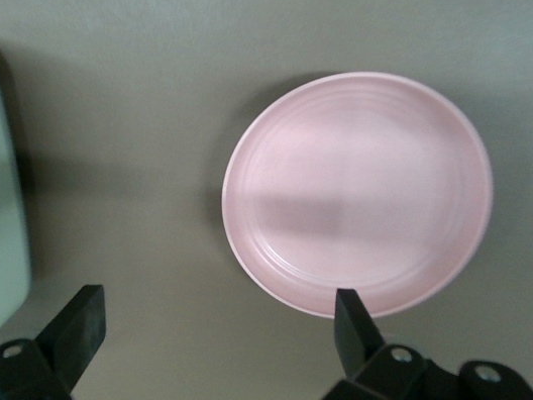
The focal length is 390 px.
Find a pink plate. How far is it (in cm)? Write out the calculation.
Location: (358, 193)
Opposite edges: (222, 197), (492, 192)
Apparent size = √((492 - 222)² + (197 - 192)²) = 270 px
Actual size ≈ 20.7 cm
Distance = focal length × actual size / apparent size = 390 × 20.7 / 270 = 29.9 cm
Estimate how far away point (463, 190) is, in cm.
30.8
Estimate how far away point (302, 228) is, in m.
0.327
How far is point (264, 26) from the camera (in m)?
0.285
